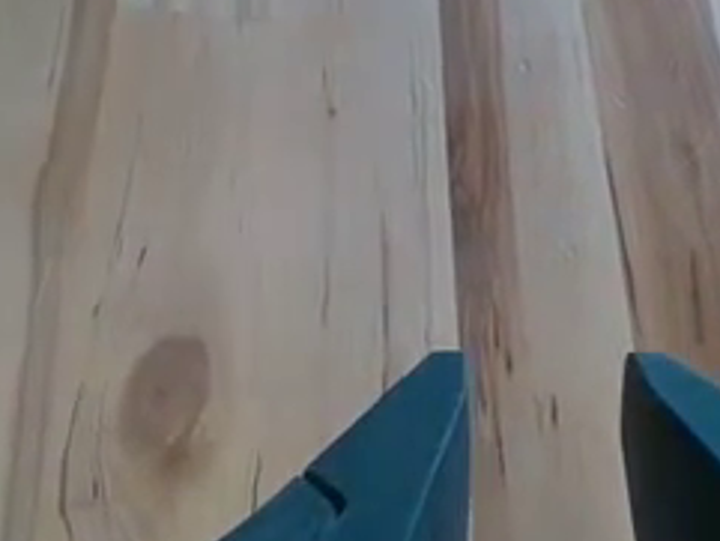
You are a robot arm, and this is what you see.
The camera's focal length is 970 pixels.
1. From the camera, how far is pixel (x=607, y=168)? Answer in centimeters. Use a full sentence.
The z-distance from the camera to pixel (x=607, y=168) is 25.6 cm.
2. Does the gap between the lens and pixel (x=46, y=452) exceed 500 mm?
nope
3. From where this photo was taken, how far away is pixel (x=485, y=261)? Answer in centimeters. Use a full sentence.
The camera is separated from pixel (x=485, y=261) by 23.8 cm.
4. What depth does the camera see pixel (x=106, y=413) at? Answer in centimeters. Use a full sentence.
Pixel (x=106, y=413) sits 21.0 cm from the camera.
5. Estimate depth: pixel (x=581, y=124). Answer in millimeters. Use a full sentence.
The distance from the camera to pixel (x=581, y=124) is 262 mm.
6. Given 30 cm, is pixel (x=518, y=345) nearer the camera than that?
yep
